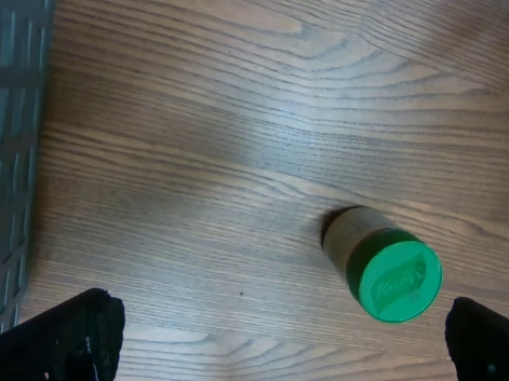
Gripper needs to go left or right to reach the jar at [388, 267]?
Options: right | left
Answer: right
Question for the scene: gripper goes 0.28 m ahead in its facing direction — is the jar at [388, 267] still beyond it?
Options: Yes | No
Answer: No
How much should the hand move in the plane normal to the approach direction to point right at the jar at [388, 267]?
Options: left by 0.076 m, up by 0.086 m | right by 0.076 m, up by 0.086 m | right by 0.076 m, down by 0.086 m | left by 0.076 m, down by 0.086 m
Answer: right by 0.076 m, down by 0.086 m
